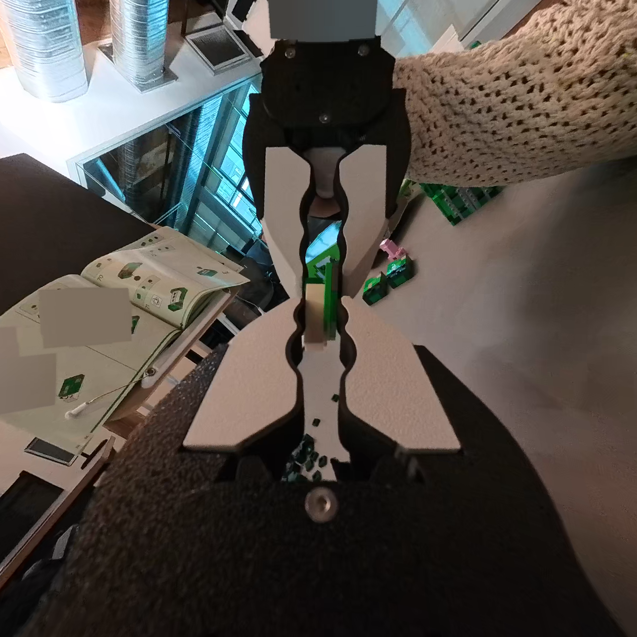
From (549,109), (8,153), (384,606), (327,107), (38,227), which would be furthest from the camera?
(8,153)

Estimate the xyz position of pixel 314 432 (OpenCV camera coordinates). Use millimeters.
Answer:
(-4, 124, 291)

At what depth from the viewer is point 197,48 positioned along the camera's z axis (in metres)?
3.057

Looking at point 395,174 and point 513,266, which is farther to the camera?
point 513,266

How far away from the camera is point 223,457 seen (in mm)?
61

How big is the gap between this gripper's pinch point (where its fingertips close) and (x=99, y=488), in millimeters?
109

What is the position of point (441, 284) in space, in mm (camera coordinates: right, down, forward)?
(139, -38, 301)

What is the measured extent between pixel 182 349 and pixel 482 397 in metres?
0.389

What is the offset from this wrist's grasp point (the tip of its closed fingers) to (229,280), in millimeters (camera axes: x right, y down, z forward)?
(-161, -59, 338)

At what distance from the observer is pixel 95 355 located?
0.349 m

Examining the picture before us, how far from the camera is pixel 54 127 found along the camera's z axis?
7.189 ft

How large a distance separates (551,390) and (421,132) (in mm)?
196

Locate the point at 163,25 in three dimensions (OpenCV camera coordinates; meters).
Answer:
(-1.378, -2.600, 2.374)

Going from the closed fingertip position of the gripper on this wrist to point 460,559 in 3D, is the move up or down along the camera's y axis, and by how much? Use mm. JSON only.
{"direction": "down", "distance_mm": 48}

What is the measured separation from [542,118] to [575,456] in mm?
208

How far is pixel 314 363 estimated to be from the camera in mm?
408

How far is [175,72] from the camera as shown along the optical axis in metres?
2.880

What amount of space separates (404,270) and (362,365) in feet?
0.987

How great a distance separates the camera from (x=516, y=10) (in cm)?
259.7

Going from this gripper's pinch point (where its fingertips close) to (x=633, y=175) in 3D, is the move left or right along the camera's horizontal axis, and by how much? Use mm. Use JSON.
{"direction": "right", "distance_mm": 245}

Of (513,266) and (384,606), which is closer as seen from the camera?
(384,606)

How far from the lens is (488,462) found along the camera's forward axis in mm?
60

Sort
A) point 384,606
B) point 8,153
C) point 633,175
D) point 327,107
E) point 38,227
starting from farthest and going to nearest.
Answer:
1. point 8,153
2. point 38,227
3. point 633,175
4. point 327,107
5. point 384,606

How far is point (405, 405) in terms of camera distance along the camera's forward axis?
73 millimetres

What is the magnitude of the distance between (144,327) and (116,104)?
3.316m

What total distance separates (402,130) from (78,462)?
3.693 metres

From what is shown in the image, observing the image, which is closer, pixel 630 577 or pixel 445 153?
pixel 630 577
